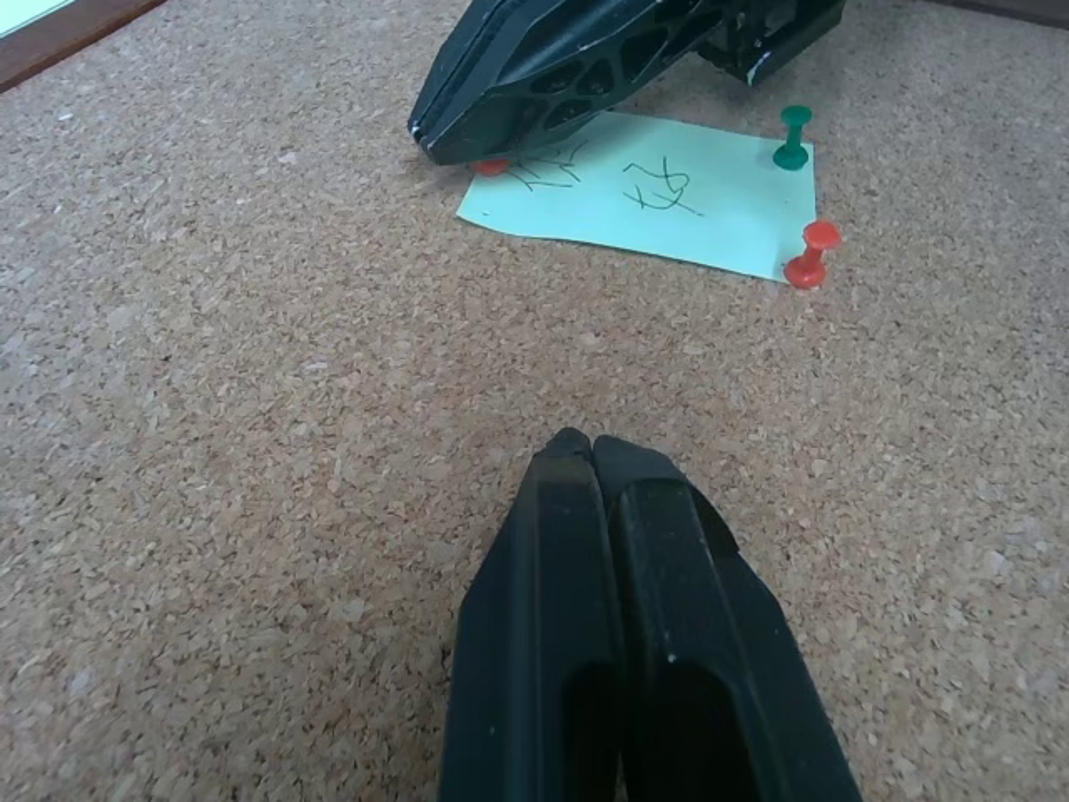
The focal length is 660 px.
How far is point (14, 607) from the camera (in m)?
0.09
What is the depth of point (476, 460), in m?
0.11
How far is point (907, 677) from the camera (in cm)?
9.1
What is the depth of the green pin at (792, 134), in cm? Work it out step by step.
Real size ≈ 1.4 cm
Edge pixels: (789, 170), (796, 105)
Apparent size = √((796 − 789)² + (170 − 105)²) = 65 px
Distance from the camera = focal length × real size / apparent size = 660 × 1.4 / 65 = 14.2 cm
